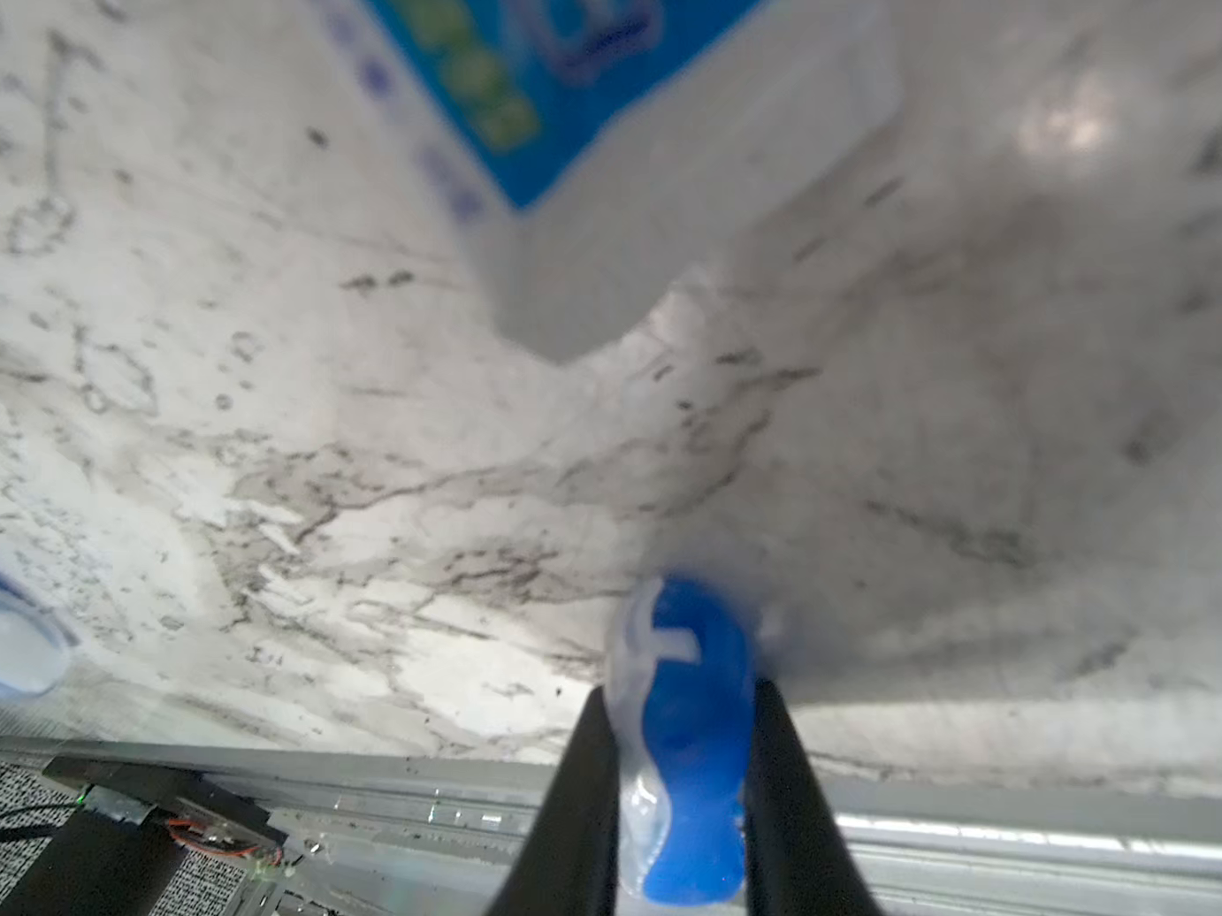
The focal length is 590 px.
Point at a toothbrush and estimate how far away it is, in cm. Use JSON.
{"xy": [695, 633], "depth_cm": 7.9}
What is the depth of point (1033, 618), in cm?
6.8
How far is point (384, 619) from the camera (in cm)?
11.3
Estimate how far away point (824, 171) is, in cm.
4.3
